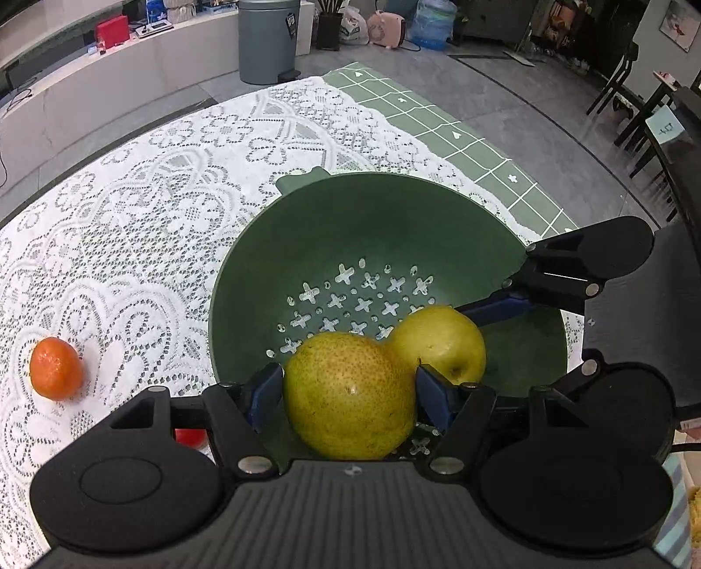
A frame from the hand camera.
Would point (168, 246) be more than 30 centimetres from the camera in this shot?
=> no
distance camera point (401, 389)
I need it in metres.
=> The camera is 0.134 metres from point (401, 389).
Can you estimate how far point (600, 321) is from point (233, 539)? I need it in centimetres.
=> Best guess: 14.0 centimetres.
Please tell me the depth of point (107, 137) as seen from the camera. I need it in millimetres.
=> Somewhere near 905 millimetres.
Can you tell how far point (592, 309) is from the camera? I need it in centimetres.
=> 11.2 centimetres from the camera.
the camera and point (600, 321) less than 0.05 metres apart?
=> no
